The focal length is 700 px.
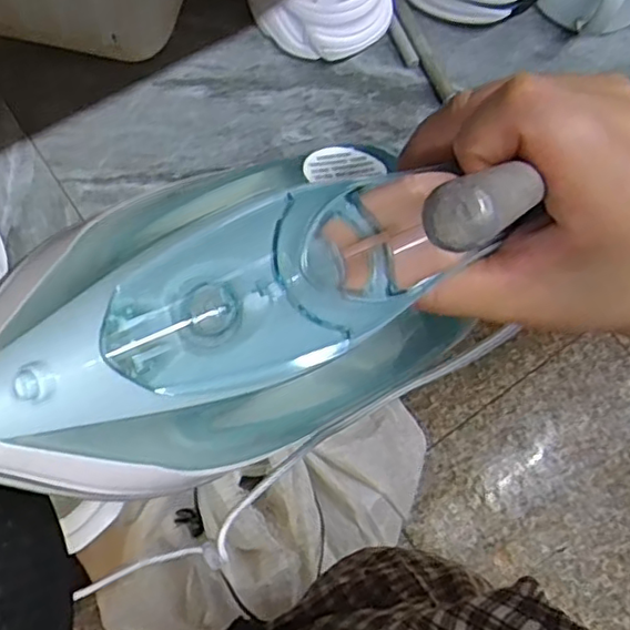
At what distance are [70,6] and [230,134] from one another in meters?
0.14

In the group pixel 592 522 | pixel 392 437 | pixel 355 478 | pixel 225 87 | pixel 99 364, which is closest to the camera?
pixel 99 364

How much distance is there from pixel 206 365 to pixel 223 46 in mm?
412

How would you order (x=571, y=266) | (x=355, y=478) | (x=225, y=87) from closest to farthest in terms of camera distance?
(x=571, y=266) < (x=225, y=87) < (x=355, y=478)

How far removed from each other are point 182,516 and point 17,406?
900 mm

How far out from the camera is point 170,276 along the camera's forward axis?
0.577ft

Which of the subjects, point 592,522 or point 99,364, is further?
point 592,522

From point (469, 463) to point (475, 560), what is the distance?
17.6cm

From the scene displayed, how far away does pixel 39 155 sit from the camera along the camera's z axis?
478mm

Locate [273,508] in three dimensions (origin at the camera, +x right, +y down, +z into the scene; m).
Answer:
(-0.057, 0.260, 0.957)

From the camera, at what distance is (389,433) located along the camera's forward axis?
1.17 metres

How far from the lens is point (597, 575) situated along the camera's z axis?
4.405 ft

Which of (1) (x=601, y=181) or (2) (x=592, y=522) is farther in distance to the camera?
(2) (x=592, y=522)

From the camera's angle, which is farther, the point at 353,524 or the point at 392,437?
the point at 392,437

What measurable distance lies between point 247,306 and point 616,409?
4.611 ft

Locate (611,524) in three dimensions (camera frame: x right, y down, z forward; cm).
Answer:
(55.8, 39.3, 138.0)

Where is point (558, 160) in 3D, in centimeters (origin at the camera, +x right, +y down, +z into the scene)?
(6.2, -4.0, 18.1)

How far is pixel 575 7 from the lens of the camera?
52.3 cm

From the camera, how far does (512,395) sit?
1.45 m

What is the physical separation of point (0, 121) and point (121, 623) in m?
0.78

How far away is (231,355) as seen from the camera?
0.598 ft

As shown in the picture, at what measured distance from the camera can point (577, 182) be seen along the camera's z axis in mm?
183

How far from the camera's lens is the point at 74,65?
0.50 metres
